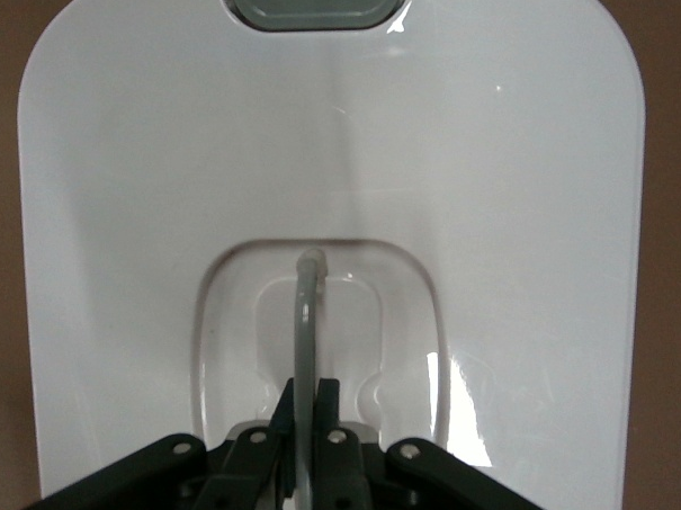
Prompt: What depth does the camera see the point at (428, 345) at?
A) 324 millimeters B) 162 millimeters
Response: B) 162 millimeters

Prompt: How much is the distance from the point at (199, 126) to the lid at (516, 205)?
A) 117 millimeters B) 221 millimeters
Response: A) 117 millimeters

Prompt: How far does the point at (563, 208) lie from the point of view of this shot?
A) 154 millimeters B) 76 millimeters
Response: A) 154 millimeters

